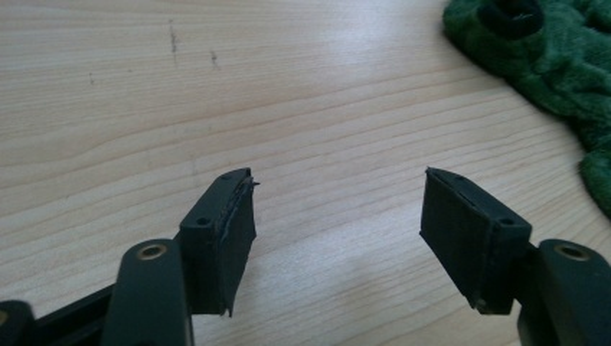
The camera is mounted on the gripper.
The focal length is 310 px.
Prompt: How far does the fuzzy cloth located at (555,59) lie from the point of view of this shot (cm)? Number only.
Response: 18.5

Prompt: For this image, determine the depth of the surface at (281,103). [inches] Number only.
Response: 6.8

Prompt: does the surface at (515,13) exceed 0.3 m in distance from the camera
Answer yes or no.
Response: No

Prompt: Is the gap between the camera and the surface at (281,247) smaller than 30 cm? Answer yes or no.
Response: Yes

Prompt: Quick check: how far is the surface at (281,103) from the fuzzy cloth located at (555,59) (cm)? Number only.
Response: 16.5

